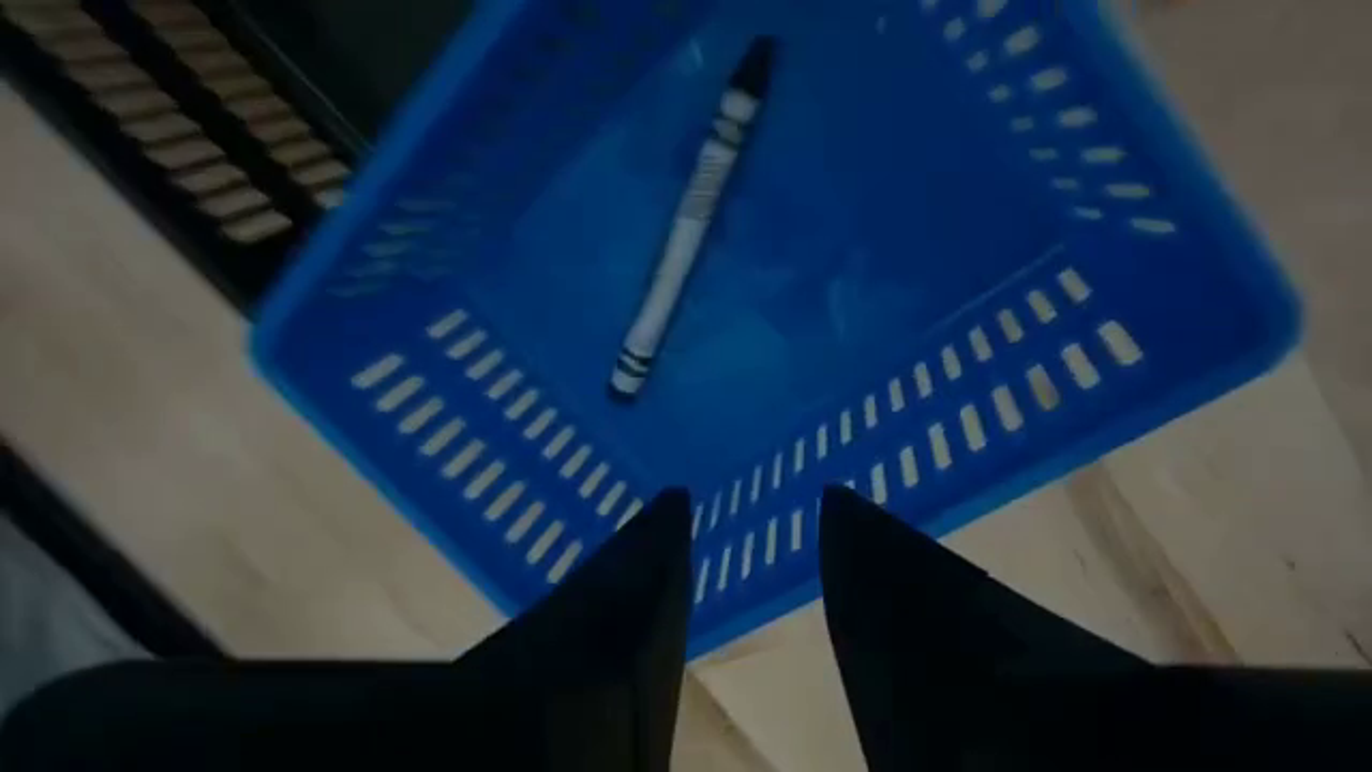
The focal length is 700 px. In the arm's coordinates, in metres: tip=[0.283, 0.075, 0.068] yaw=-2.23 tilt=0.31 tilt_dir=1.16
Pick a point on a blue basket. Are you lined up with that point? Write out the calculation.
Blue basket: at (901, 256)
Going straight down, the gripper lands at: (821, 349)
Offset right in the picture ≈ 0.016 m
Offset up in the picture ≈ 0.024 m
Picture right, in the arm's axes = (cos(yaw), sin(yaw)) = (cos(-2.23), sin(-2.23)) = (-0.612, -0.790)
Picture up, in the arm's axes = (-sin(yaw), cos(yaw)) = (0.790, -0.612)
Move = offset right * picture right + offset up * picture up = 0.016 * (-0.612, -0.790) + 0.024 * (0.790, -0.612) = (0.009, -0.027) m
Goal = tip + move = (0.283, 0.075) + (0.009, -0.027) = (0.292, 0.048) m
Length of the move = sqrt(0.009^2 + (-0.027)^2) = 0.028 m
Lined up (within 0.02 m)? 0.028 >= 0.02, so no
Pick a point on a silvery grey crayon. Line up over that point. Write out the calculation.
Silvery grey crayon: at (687, 215)
Going straight down, the gripper lands at: (821, 349)
Offset right in the picture ≈ -0.032 m
Offset up in the picture ≈ 0.032 m
Picture right, in the arm's axes = (cos(yaw), sin(yaw)) = (cos(-2.23), sin(-2.23)) = (-0.612, -0.790)
Picture up, in the arm's axes = (-sin(yaw), cos(yaw)) = (0.790, -0.612)
Move = offset right * picture right + offset up * picture up = -0.032 * (-0.612, -0.790) + 0.032 * (0.790, -0.612) = (0.045, 0.006) m
Goal = tip + move = (0.283, 0.075) + (0.045, 0.006) = (0.328, 0.081) m
Length of the move = sqrt(0.045^2 + 0.006^2) = 0.045 m
Lined up to begin with (within 0.02 m)? 0.045 >= 0.02, so no
